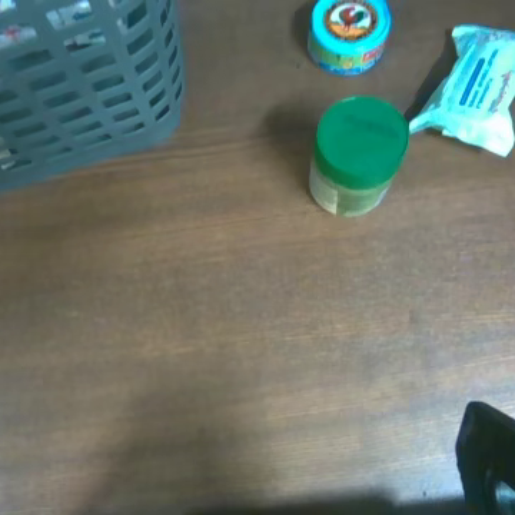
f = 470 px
the on-screen vertical direction for getting the green-lidded jar to the small round tin @ column 351, row 22 is up
To be in the horizontal centre of the wrist-camera image, the green-lidded jar would need to be nudged to the left.
